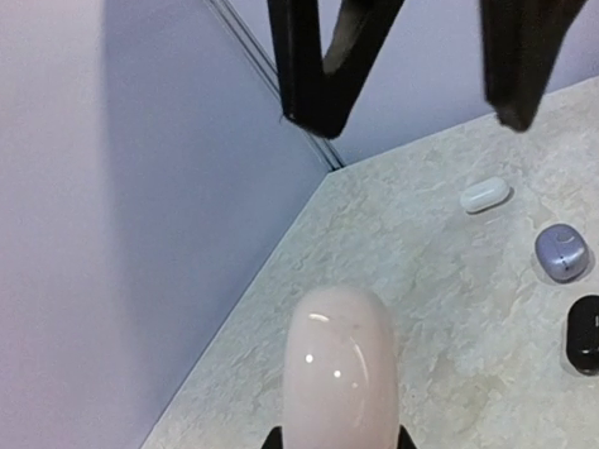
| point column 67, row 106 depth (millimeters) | 614 |
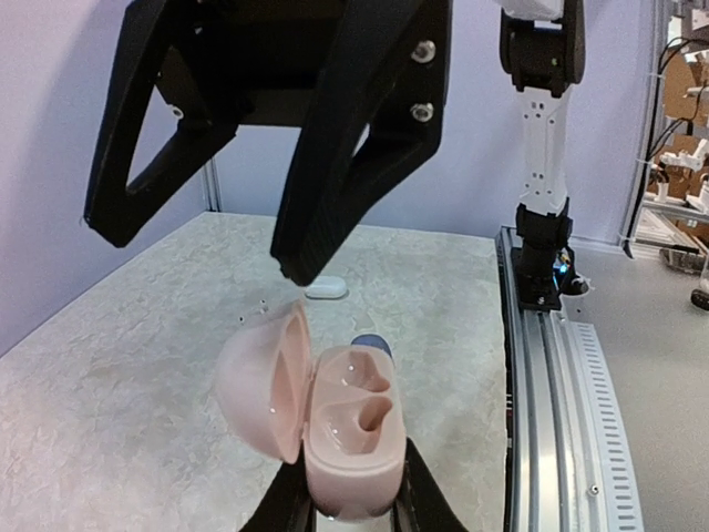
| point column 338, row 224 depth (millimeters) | 83 |
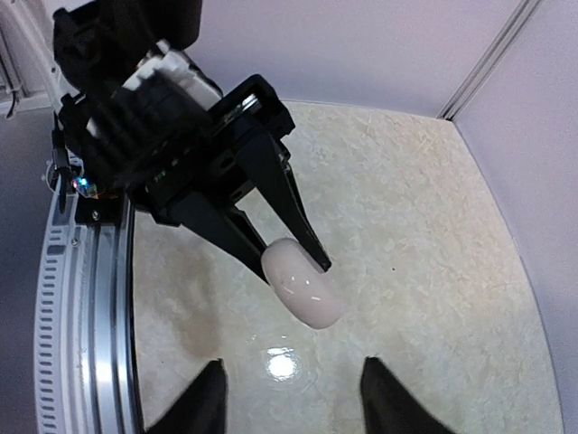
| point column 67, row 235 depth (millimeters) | 340 |
